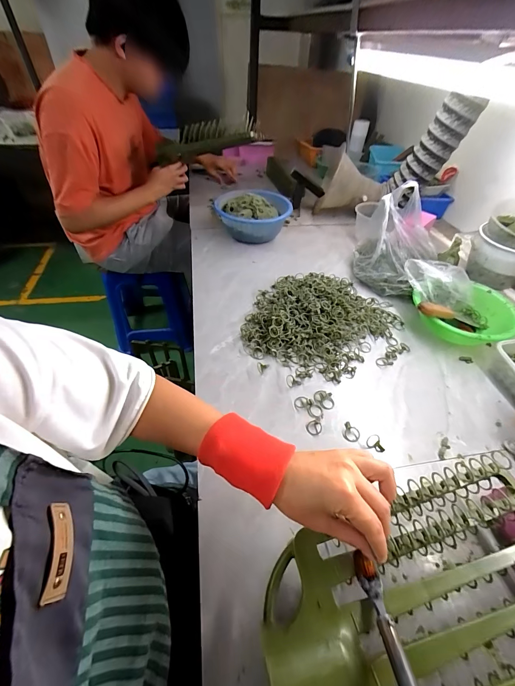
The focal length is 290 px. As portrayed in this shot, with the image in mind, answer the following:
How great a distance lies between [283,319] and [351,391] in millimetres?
194

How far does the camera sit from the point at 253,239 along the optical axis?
0.87m

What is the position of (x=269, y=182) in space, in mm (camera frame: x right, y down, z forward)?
(51, -703, 1267)

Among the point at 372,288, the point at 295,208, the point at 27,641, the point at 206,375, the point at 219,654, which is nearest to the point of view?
the point at 27,641

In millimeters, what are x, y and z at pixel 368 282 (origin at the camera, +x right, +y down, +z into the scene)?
(279, -151, 729)

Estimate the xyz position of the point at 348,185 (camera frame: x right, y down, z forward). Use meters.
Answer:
(0.288, -0.498, 0.916)

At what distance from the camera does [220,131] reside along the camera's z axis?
33.10 inches

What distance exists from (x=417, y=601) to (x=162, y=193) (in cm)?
117.8

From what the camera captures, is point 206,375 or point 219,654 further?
point 206,375

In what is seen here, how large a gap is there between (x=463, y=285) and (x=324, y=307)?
0.29 meters

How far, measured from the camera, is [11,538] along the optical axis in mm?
176

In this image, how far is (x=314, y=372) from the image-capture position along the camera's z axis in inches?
21.49

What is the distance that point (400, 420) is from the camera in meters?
0.49

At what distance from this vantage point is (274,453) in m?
0.30

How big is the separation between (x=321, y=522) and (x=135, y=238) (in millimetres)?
1084

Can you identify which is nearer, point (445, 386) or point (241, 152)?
point (445, 386)

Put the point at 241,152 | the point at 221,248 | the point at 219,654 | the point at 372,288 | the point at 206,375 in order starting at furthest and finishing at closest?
the point at 241,152 > the point at 221,248 > the point at 372,288 > the point at 206,375 > the point at 219,654

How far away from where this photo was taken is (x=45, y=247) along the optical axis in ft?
7.18

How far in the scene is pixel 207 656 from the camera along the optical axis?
0.964 ft

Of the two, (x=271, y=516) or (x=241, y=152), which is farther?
(x=241, y=152)

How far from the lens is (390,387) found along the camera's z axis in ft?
1.76

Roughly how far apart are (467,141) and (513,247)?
1.531 ft

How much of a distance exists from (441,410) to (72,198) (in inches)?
43.76
